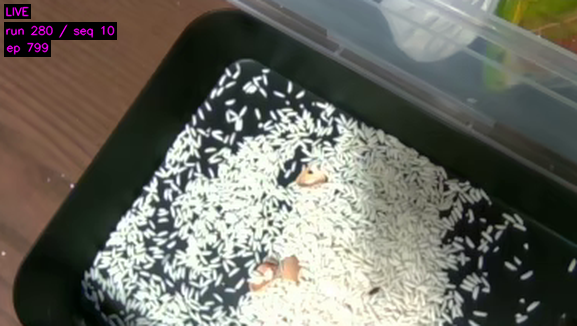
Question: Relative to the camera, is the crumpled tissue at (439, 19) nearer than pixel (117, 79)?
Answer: Yes.

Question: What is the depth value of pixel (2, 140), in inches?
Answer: 12.5 inches.

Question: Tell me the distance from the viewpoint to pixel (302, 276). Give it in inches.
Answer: 10.1 inches.

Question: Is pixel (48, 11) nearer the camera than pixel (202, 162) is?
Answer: No.

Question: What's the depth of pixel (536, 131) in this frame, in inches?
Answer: 9.1 inches.

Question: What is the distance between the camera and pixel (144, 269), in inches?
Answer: 10.9 inches.

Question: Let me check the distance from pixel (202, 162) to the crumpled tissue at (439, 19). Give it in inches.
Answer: 6.1 inches.

